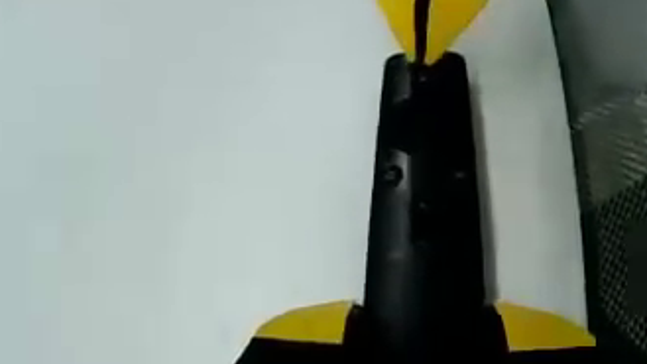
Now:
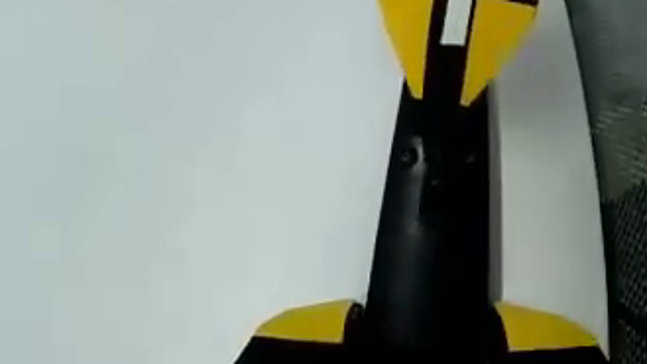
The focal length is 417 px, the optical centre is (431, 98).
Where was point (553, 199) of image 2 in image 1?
[538, 207]
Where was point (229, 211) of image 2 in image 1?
[209, 228]
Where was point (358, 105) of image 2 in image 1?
[336, 113]
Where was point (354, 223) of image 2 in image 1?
[334, 238]
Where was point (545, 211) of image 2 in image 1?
[530, 219]
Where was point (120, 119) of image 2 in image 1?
[100, 134]
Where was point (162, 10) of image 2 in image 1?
[139, 19]
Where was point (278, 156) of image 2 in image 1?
[256, 169]
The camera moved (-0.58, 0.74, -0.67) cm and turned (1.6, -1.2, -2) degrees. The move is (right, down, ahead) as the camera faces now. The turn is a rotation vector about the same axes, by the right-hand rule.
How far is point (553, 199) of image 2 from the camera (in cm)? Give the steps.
In image 1: (538, 207)
Lens distortion: too large to triangulate
Depth by eye ≈ 15.9 cm
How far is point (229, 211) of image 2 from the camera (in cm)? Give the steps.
In image 1: (209, 228)
Lens distortion: too large to triangulate
Depth by eye ≈ 15.6 cm
